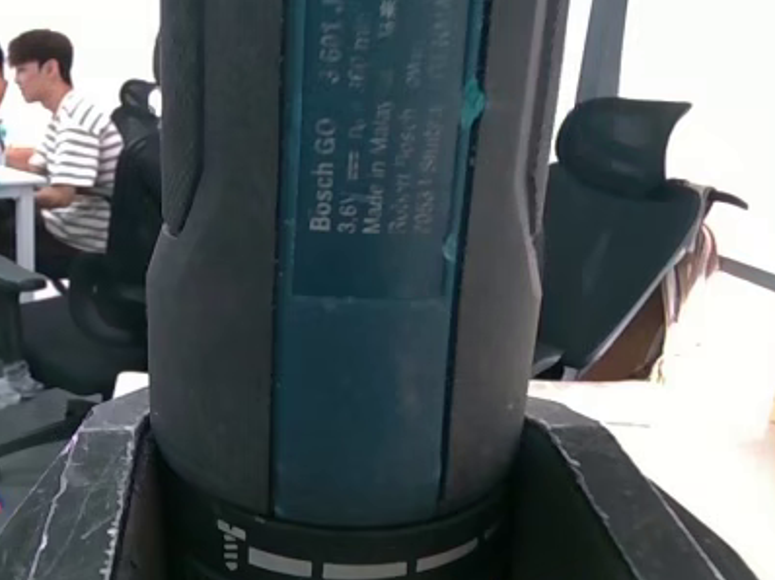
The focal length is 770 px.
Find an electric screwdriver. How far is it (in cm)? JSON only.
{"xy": [363, 10], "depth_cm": 5.8}
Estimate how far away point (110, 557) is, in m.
0.061
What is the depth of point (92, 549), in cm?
6.1
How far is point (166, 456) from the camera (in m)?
0.076
